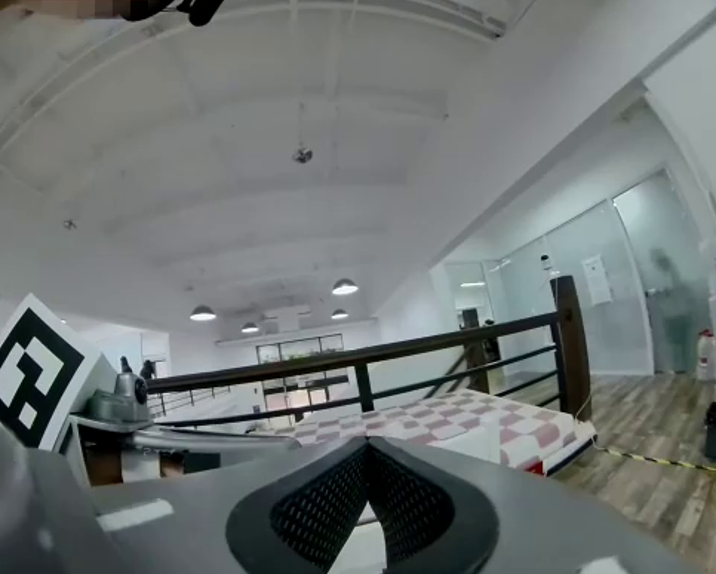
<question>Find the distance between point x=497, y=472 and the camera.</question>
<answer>The camera is 5 centimeters from point x=497, y=472.</answer>
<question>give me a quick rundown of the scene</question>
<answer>Looks like an upper level of a bright white indoor space, with a dark railing and pendant lamps hanging from the ceiling beyond it. A pink and white checked surface sits by the railing, and there are frosted glass panels and a wood-look floor on the right. The gripper's dark perforated fingers are at the bottom, with a black and white marker on the left.</answer>
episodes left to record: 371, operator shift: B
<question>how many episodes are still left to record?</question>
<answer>371 episodes</answer>
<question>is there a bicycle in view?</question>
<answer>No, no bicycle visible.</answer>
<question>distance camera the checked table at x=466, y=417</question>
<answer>Roughly 60 centimeters from the viewpoint.</answer>
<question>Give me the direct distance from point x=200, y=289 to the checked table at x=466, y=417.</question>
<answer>600 centimeters or so.</answer>
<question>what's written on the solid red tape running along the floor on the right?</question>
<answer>The tape or cord on the floor there is striped yellow and black, not solid red, and I can't make out any writing on it.</answer>
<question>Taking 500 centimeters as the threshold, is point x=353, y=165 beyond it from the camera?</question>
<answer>no</answer>
